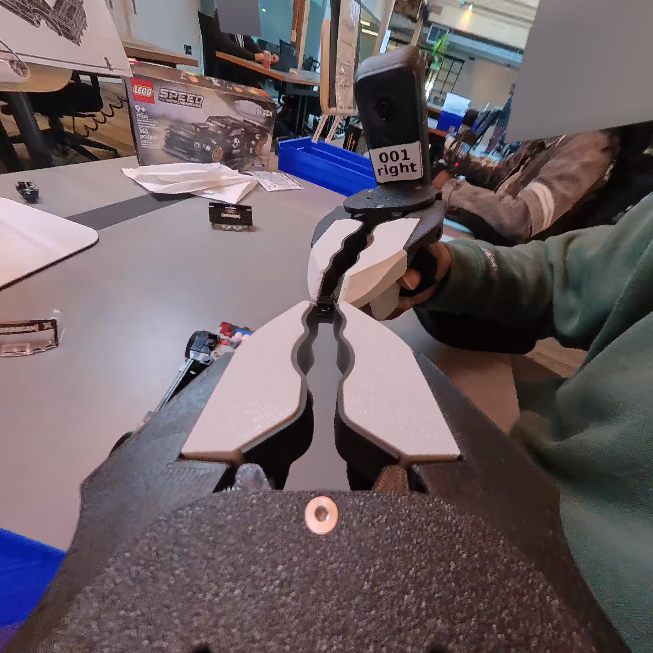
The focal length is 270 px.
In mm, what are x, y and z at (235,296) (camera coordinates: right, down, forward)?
(-110, -36, 329)

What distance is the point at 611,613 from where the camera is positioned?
0.134 metres

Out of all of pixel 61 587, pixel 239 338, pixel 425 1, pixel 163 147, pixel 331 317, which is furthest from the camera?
pixel 425 1

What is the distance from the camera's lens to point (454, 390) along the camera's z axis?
0.262 ft

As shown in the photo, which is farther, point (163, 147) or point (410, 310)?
point (163, 147)

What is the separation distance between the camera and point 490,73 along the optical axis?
452.7 centimetres

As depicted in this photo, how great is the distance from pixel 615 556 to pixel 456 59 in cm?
687.4

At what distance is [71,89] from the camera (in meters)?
1.595

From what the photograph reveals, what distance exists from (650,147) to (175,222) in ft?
3.771

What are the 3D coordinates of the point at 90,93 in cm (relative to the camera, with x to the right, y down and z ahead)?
(-142.2, -140.8, 165.2)

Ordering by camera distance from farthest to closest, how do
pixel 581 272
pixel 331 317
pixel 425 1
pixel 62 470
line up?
pixel 425 1 > pixel 581 272 > pixel 62 470 > pixel 331 317

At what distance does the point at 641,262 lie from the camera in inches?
9.00

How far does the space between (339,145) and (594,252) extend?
47.28 inches

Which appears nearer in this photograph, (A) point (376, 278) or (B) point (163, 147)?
(A) point (376, 278)

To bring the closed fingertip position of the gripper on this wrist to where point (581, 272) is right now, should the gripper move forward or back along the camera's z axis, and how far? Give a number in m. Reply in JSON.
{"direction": "forward", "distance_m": 0.158}

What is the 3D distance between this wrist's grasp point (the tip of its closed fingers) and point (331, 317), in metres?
0.010

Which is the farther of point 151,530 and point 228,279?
point 228,279

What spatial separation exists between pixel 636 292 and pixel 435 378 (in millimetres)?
275

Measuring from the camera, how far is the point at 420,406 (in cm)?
7.5

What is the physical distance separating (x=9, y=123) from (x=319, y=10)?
16.516 feet

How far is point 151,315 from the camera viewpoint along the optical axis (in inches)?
10.97

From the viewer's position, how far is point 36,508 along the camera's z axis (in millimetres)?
160

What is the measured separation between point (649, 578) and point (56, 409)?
36.2cm

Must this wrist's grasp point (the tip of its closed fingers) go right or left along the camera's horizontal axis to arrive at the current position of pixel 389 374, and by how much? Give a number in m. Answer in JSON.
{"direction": "right", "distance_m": 0.021}

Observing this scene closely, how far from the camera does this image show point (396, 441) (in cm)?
6.6

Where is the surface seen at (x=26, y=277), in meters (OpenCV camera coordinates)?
(-0.301, -0.049, 0.275)

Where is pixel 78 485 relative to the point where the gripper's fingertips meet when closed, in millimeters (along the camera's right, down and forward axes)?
(-154, 108, 28)
